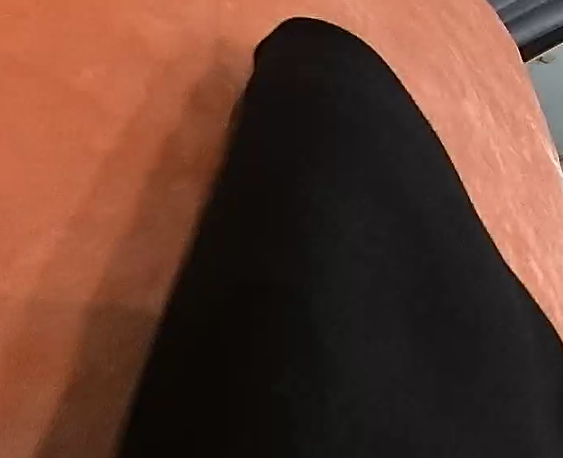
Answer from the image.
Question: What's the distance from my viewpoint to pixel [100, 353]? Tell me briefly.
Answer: From the viewpoint of this photo, pixel [100, 353] is 126 millimetres away.

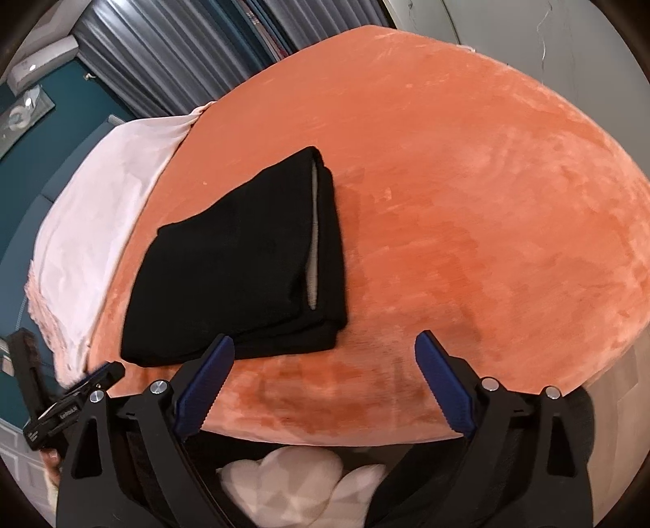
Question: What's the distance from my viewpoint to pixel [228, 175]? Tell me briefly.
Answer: From the viewpoint of this photo, pixel [228, 175] is 470 millimetres away.

